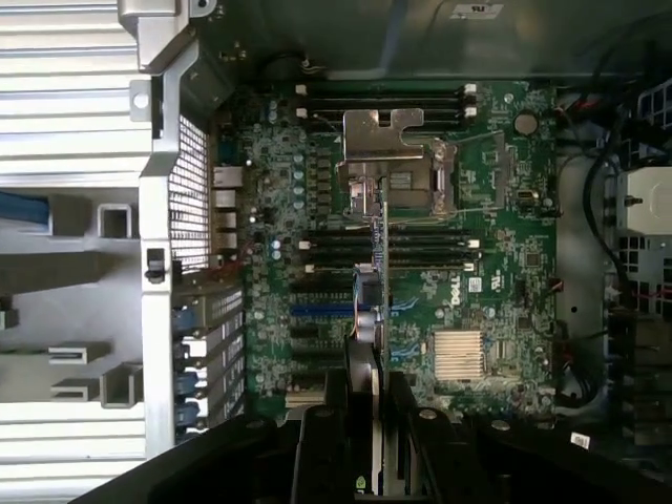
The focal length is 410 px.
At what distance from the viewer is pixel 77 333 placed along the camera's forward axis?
0.397 metres

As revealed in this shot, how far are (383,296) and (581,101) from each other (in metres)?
0.317

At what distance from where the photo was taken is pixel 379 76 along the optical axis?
365mm

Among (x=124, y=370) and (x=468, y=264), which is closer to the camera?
(x=468, y=264)

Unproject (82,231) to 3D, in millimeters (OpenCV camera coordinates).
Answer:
(-244, -24, 395)

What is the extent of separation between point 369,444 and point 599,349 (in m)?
0.347

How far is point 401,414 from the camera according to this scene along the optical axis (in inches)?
4.44

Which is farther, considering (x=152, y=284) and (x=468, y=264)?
(x=468, y=264)

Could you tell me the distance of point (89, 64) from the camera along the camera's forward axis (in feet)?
1.294

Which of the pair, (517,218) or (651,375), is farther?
(517,218)

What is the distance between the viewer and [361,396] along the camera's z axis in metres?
0.129

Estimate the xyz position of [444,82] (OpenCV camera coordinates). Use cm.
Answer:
(9.7, -15.5, 36.5)

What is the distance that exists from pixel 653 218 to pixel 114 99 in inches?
18.39

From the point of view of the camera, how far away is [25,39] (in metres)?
0.395

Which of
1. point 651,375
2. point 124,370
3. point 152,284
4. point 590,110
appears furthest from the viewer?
point 124,370

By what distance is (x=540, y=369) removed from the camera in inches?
14.70

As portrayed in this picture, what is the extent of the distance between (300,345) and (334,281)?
6.7 centimetres

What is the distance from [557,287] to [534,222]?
61 mm

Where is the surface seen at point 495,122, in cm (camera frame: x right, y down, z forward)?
(14.3, -12.0, 36.7)

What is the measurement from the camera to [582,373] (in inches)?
14.60

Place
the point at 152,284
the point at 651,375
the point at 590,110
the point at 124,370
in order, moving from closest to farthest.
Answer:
the point at 152,284 < the point at 651,375 < the point at 590,110 < the point at 124,370

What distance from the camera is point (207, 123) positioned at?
33.4 cm

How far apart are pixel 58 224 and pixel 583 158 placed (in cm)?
47.5
